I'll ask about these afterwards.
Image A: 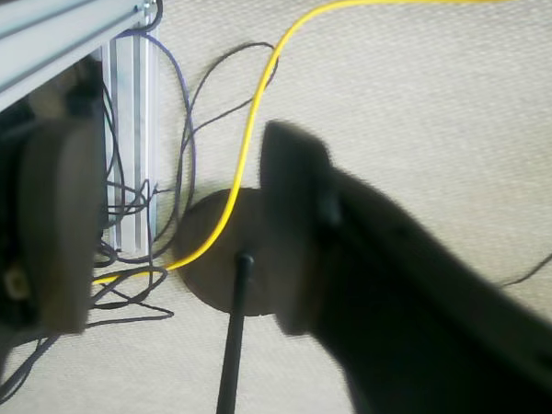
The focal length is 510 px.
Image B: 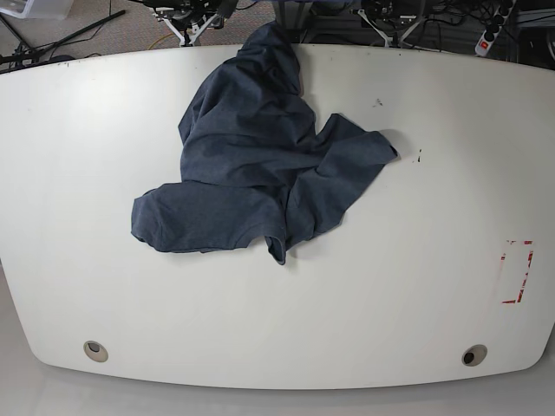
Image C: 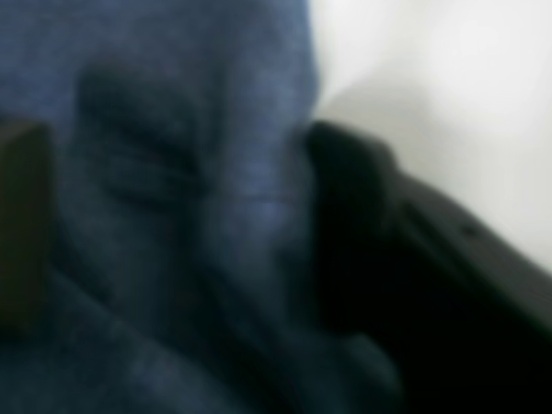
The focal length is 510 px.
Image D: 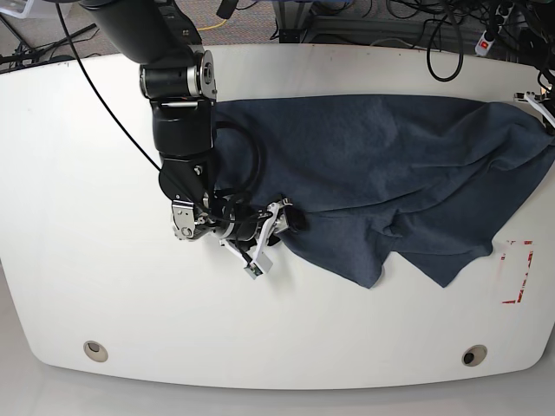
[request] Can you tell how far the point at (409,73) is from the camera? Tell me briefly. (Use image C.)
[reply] I'd say 115 mm.
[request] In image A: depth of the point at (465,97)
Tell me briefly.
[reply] 717 mm from the camera.
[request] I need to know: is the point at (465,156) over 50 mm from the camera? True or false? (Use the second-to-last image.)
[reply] true
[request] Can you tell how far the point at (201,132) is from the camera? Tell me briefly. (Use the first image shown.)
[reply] Roughly 739 mm from the viewpoint.
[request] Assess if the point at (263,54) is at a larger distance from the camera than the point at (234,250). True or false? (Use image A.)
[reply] false
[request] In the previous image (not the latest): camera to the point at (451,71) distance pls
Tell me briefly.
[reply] About 114 mm from the camera.
